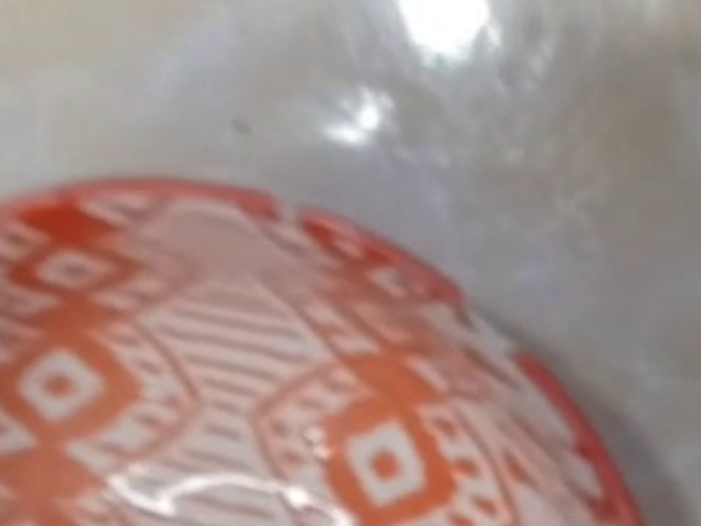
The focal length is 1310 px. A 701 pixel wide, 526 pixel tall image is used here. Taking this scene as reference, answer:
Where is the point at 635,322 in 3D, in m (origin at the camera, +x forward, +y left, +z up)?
(0.187, -0.041, -0.009)

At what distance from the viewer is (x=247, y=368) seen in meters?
0.18

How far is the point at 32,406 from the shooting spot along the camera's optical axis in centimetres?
18.3

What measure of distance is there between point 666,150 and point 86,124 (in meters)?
0.09

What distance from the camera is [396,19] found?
0.19m

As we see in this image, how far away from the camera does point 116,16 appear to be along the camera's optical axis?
0.20m

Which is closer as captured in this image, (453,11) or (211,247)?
(211,247)

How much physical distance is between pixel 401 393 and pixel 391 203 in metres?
0.03

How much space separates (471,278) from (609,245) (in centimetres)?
2.1

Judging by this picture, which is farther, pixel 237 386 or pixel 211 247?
pixel 237 386

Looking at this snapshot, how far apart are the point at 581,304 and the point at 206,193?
0.07m

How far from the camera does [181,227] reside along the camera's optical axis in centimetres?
15.0

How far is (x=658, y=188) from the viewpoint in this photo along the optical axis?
186mm

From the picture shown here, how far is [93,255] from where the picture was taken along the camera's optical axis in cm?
15.8

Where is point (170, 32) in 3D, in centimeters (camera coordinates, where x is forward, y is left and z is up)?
(20.1, 2.8, 3.6)

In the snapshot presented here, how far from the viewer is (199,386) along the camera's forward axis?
7.29 inches

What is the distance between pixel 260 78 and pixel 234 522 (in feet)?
0.22

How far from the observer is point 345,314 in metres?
0.17

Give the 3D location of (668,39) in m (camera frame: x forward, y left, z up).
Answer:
(0.185, -0.046, 0.032)
